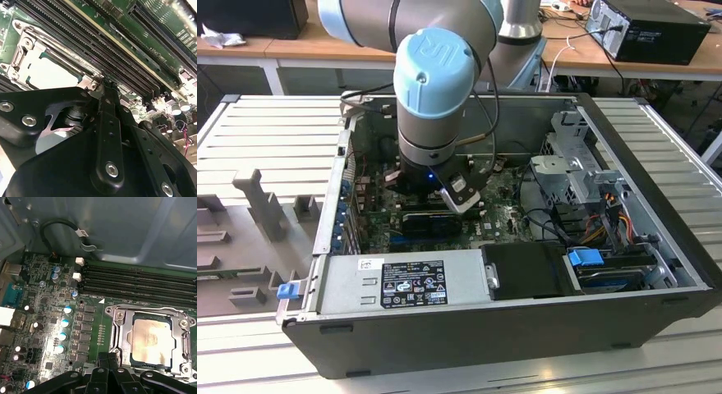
Relative to the camera, the cpu cover near (27,49) sits at a depth of 140 millimeters.
Of the spot at pixel (124,102) and the spot at pixel (101,118), the more distant from the viewpoint is the spot at pixel (124,102).
The real-world distance between the spot at pixel (127,80) and the cpu cover near (27,49) is approximately 93 millimeters.
